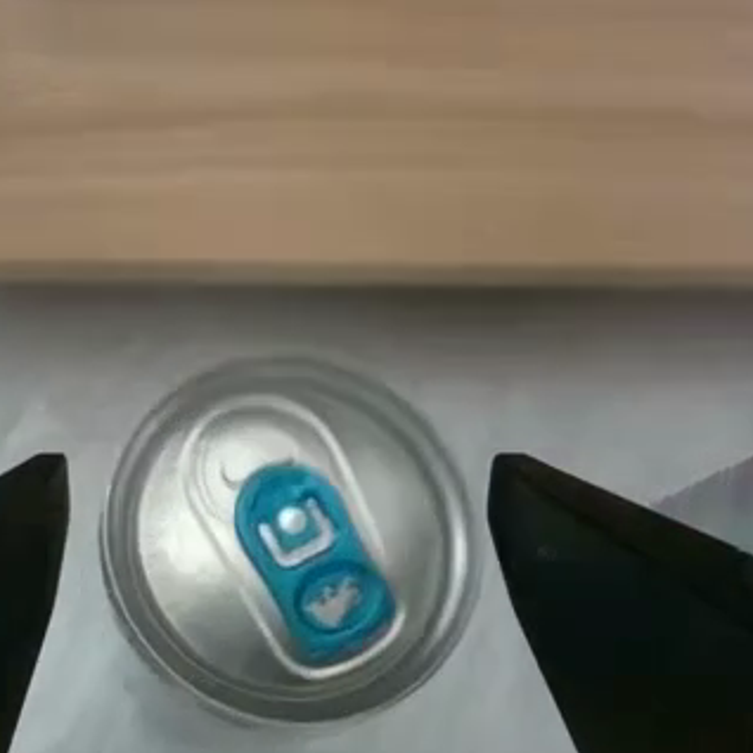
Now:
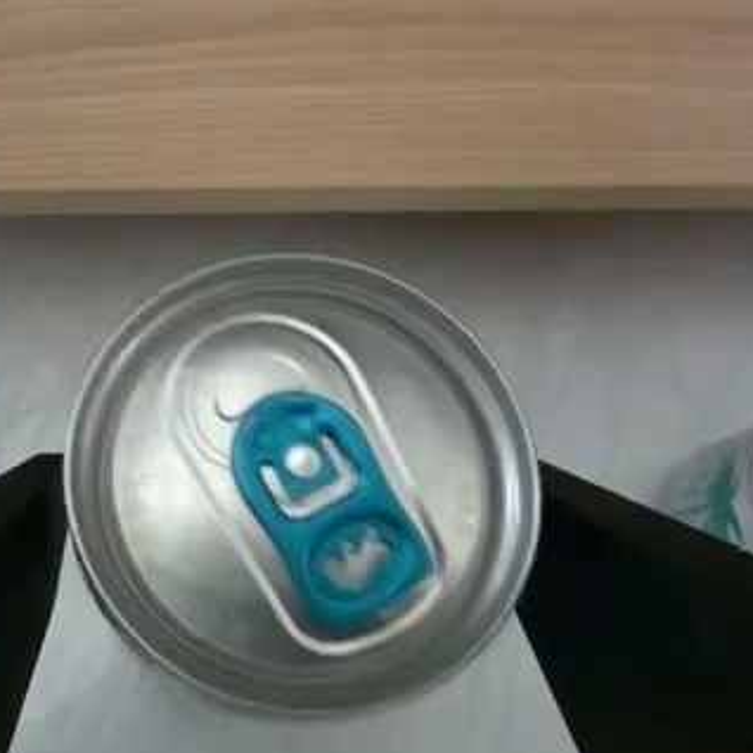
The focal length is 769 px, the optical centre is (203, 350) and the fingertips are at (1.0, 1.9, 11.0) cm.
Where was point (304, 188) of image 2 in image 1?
[296, 262]
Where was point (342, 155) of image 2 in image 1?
[332, 233]
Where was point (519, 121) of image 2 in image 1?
[498, 206]
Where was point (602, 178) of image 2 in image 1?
[568, 258]
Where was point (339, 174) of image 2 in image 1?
[330, 250]
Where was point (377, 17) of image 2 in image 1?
[368, 107]
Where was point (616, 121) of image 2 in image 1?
[583, 207]
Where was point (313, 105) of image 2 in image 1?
[306, 187]
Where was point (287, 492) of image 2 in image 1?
[279, 545]
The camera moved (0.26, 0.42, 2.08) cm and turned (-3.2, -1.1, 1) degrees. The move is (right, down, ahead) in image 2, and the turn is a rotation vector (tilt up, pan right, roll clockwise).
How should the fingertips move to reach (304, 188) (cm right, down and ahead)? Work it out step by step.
Match in image 1: (296, 262)
Lens distortion: small
Corrected for the turn = (296, 262) rotated by (3.2, 1.1, -1) degrees = (310, 216)
Shift in y = 216 − 188 = 28 px
Pixels from centre = 216 − 350 = -134 px
Depth = (focal length × move down − pixels from centre × move ahead) ÷ shift = (769 × 0.42 − (-134) × 2.08) ÷ 28 = (322.98 − (-278.72)) ÷ 28 = 601.7 ÷ 28 = 21.5 cm
Right of the camera = (x − centre x) × depth ÷ focal length = (304 − 203) × 21.5 ÷ 769 = 2.8 cm
Down from the camera = (y − centre y) × depth ÷ focal length = (188 − 350) × 21.5 ÷ 769 = -4.5 cm
From the fingertips = (right, down, depth) − fingertips = (2.8, -4.5, 21.5) − (1.0, 1.9, 11.0) = (1.8, -6.4, 10.5) cm
Between the fingers? no
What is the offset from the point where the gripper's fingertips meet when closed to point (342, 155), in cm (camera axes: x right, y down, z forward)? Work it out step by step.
Match in image 1: (332, 233)
Lens distortion: small
Corrected for the turn = (332, 233) rotated by (3.2, 1.1, -1) degrees = (346, 186)
Shift in y = 186 − 155 = 31 px
Pixels from centre = 186 − 350 = -164 px
Depth = (focal length × move down − pixels from centre × move ahead) ÷ shift = (769 × 0.42 − (-164) × 2.08) ÷ 31 = (322.98 − (-341.12)) ÷ 31 = 664.1 ÷ 31 = 21.4 cm
Right of the camera = (x − centre x) × depth ÷ focal length = (342 − 203) × 21.4 ÷ 769 = 3.9 cm
Down from the camera = (y − centre y) × depth ÷ focal length = (155 − 350) × 21.4 ÷ 769 = -5.4 cm
From the fingertips = (right, down, depth) − fingertips = (3.9, -5.4, 21.4) − (1.0, 1.9, 11.0) = (2.9, -7.3, 10.4) cm
Between the fingers? no
